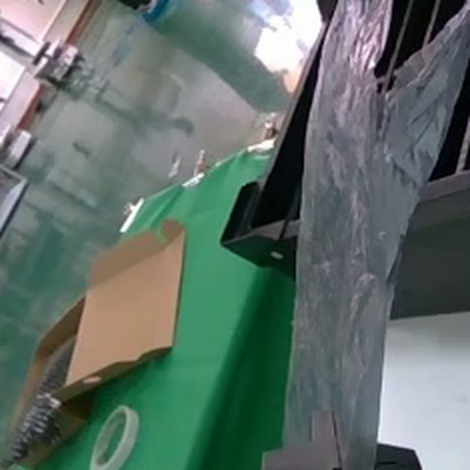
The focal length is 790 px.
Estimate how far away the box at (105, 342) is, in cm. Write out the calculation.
True size ≈ 44.0 cm
Edges: (20, 464), (184, 230)
Size in the image = √((184 − 20)² + (464 − 230)²) = 286 px
Depth = focal length × true size ÷ size in the image = 790 × 44.0 ÷ 286 = 121.5 cm
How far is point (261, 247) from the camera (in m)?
0.609
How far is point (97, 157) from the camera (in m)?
5.364
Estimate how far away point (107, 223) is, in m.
4.388
